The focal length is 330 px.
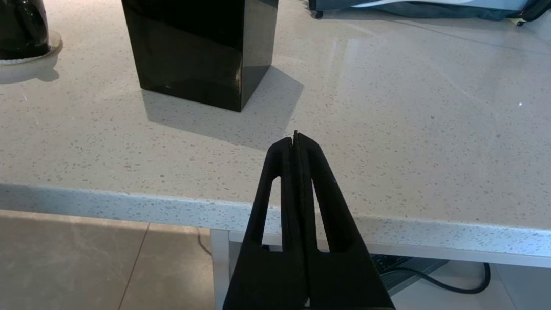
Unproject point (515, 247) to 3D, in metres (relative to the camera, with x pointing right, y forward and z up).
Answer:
(0.229, 0.318, -0.089)

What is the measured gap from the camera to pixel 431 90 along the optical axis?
44.6cm

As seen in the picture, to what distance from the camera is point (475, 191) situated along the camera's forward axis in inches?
12.99

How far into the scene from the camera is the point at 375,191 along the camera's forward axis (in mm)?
312

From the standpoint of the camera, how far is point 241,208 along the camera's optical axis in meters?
0.281

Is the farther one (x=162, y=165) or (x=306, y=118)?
(x=306, y=118)

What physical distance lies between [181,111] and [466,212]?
0.301m

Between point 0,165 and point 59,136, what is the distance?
52 millimetres

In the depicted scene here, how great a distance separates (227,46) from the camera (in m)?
0.320

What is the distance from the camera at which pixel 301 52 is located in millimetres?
486

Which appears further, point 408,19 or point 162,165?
point 408,19

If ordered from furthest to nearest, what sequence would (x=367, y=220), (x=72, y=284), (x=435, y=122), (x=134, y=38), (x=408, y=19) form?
1. (x=72, y=284)
2. (x=408, y=19)
3. (x=435, y=122)
4. (x=134, y=38)
5. (x=367, y=220)

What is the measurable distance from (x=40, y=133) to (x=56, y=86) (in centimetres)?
8.0

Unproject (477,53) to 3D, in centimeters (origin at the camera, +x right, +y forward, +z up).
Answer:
(32.5, 54.2, 16.5)

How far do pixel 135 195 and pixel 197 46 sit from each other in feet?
0.516

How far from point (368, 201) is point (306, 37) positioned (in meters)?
0.318

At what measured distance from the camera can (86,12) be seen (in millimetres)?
512

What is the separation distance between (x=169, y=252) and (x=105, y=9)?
921 mm

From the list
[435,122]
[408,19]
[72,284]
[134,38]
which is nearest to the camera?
[134,38]

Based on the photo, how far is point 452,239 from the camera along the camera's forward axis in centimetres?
31.3

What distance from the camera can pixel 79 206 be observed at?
289 mm

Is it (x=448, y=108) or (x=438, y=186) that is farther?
(x=448, y=108)

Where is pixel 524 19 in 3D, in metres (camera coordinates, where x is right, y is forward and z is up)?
(0.487, 0.660, 0.267)
